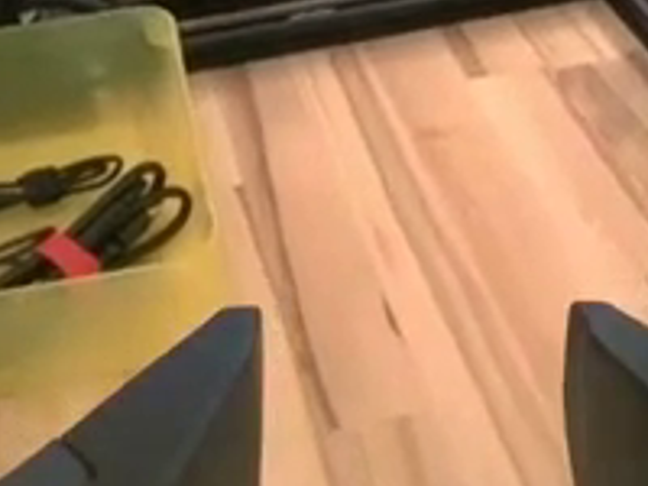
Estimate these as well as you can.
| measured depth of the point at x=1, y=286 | 474 mm |
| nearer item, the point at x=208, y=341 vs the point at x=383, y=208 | the point at x=208, y=341 |
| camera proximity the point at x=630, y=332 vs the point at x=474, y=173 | the point at x=630, y=332 |
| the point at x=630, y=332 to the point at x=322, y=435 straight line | 335 mm |
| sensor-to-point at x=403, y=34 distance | 615 mm |
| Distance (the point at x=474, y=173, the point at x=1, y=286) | 233 mm |
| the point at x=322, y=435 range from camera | 425 mm |
